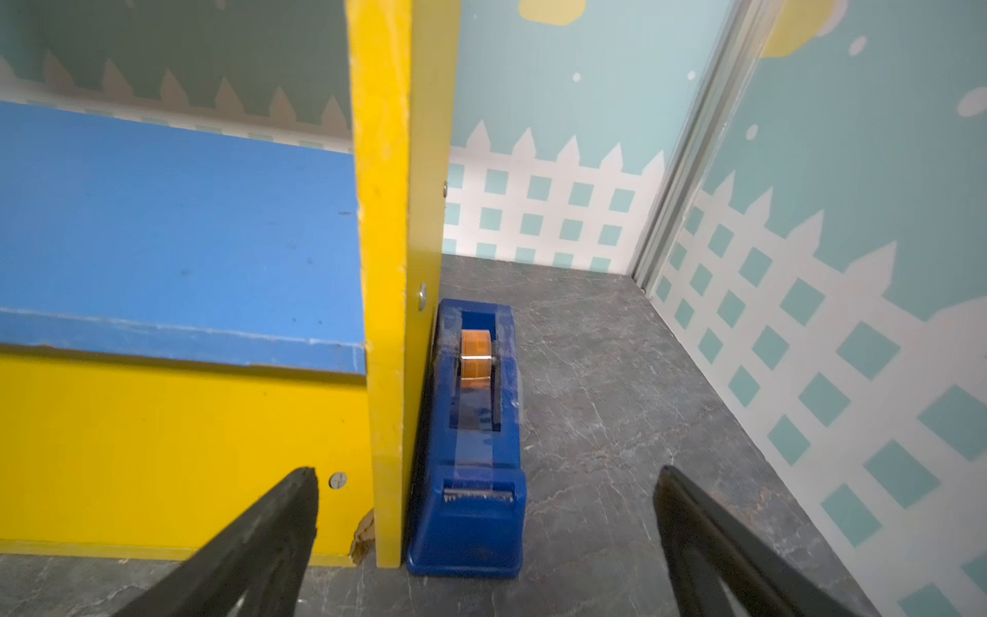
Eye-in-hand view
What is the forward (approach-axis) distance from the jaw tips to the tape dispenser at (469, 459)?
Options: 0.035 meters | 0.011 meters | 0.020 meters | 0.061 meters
0.061 meters

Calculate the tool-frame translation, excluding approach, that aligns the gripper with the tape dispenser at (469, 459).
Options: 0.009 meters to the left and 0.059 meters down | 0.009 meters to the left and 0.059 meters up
0.009 meters to the left and 0.059 meters down

